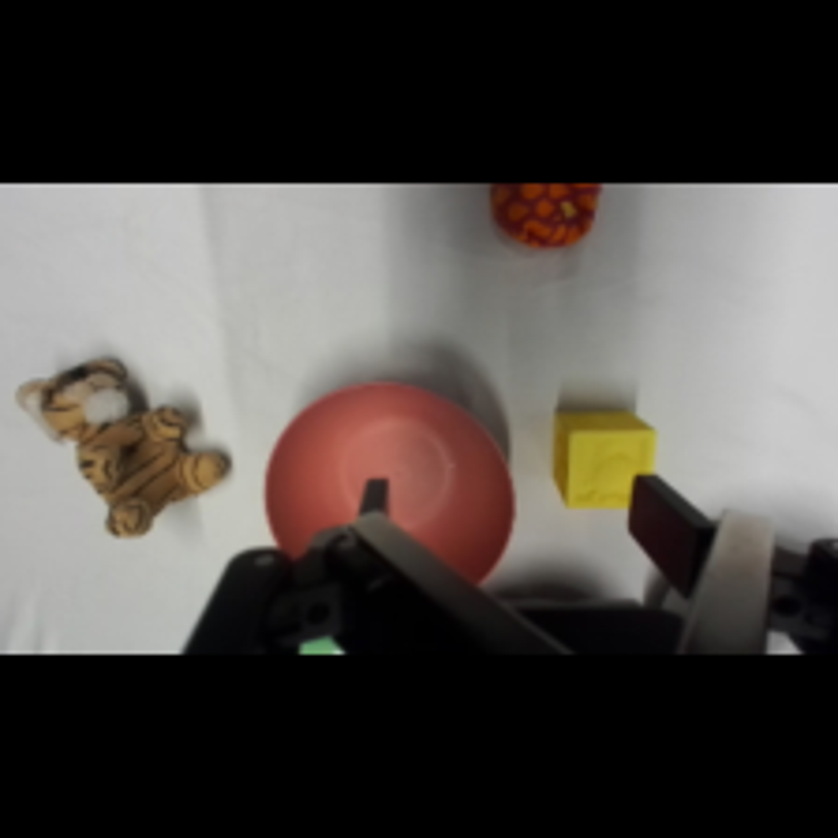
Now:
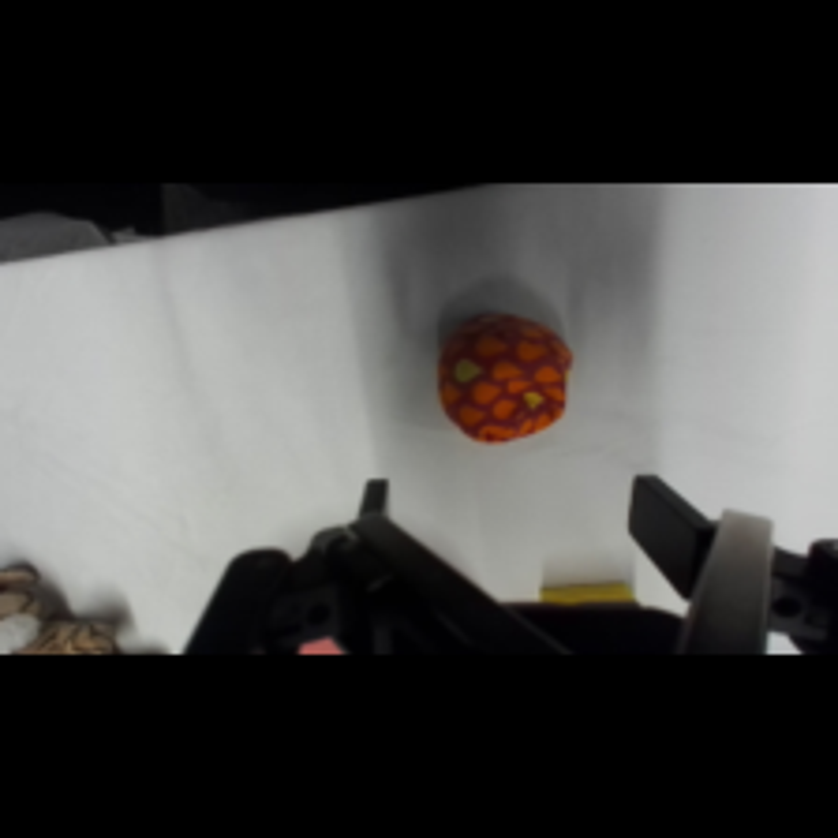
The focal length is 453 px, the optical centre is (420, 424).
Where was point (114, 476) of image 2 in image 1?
[201, 283]
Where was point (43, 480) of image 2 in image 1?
[140, 283]
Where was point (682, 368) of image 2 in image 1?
[689, 212]
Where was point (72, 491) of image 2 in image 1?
[164, 295]
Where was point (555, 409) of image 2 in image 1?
[583, 219]
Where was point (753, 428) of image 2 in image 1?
[744, 270]
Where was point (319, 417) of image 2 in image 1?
[382, 238]
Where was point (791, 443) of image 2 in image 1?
[774, 286]
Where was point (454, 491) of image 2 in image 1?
[488, 314]
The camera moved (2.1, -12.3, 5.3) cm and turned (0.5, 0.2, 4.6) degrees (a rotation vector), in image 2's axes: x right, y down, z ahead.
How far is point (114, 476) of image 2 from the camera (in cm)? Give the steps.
Match in image 1: (201, 283)
Lens distortion: small
With the camera's turn undone = (201, 283) rotated by (-0.5, -0.2, -4.6) degrees = (189, 305)
Disparity in y = 305 - 476 = -171 px
Pixels from centre = 305 - 424 = -119 px
Depth = (focal length × move down - pixels from centre × move ahead) / disparity = (453 × (-12.3) - (-119) × 5.3) / (-171) = (-5571.9 - (-630.7)) / (-171) = -4941.2 / (-171) = 28.9 cm
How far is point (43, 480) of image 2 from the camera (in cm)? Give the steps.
Match in image 1: (140, 283)
Lens distortion: small
With the camera's turn undone = (140, 283) rotated by (-0.5, -0.2, -4.6) degrees = (128, 310)
Disparity in y = 310 - 480 = -170 px
Pixels from centre = 310 - 424 = -114 px
Depth = (focal length × move down - pixels from centre × move ahead) / disparity = (453 × (-12.3) - (-114) × 5.3) / (-170) = (-5571.9 - (-604.2)) / (-170) = -4967.7 / (-170) = 29.2 cm
